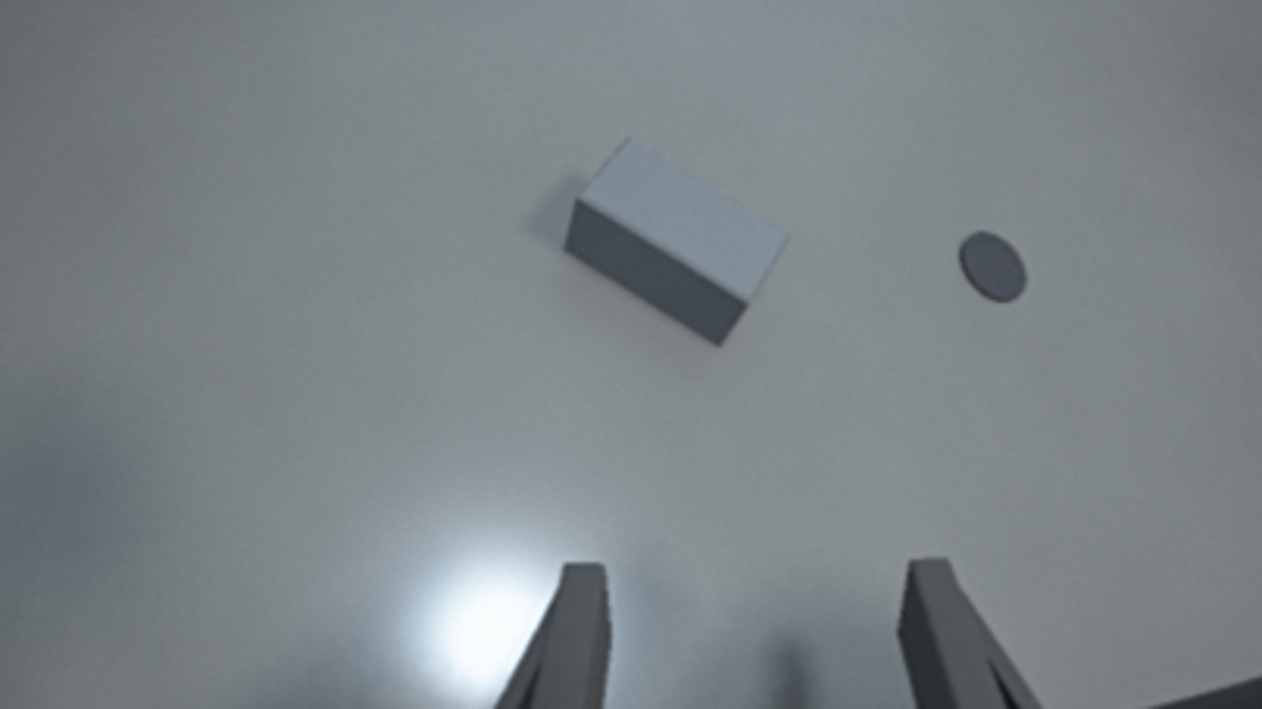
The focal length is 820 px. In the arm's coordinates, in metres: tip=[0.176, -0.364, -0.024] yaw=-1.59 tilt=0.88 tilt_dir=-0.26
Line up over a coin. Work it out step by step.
Coin: pixel (991, 267)
Where the gripper would land if lowered vertically: (672, 635)
Offset right in the picture ≈ 0.085 m
Offset up in the picture ≈ 0.095 m
Picture right, in the arm's axes = (cos(yaw), sin(yaw)) = (cos(-1.59), sin(-1.59)) = (-0.019, -1.000)
Picture up, in the arm's axes = (-sin(yaw), cos(yaw)) = (1.000, -0.019)
Move = offset right · picture right + offset up · picture up = 0.085 · (-0.019, -1.000) + 0.095 · (1.000, -0.019) = (0.093, -0.087) m
Goal = tip + move = (0.176, -0.364) + (0.093, -0.087) = (0.269, -0.451) m
Length of the move = √(0.093² + (-0.087)²) = 0.127 m
Lined up before the move (within 0.02 m)? 0.127 ≥ 0.02, so no
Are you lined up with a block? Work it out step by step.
Block: pixel (673, 242)
Where the gripper would land if lowered vertically: (672, 635)
Offset right in the picture ≈ -0.006 m
Offset up in the picture ≈ 0.072 m
Picture right, in the arm's axes = (cos(yaw), sin(yaw)) = (cos(-1.59), sin(-1.59)) = (-0.019, -1.000)
Picture up, in the arm's axes = (-sin(yaw), cos(yaw)) = (1.000, -0.019)
Move = offset right · picture right + offset up · picture up = -0.006 · (-0.019, -1.000) + 0.072 · (1.000, -0.019) = (0.072, 0.005) m
Goal = tip + move = (0.176, -0.364) + (0.072, 0.005) = (0.248, -0.359) m
Length of the move = √(0.072² + 0.005²) = 0.072 m
Lined up (within 0.02 m)? 0.072 ≥ 0.02, so no
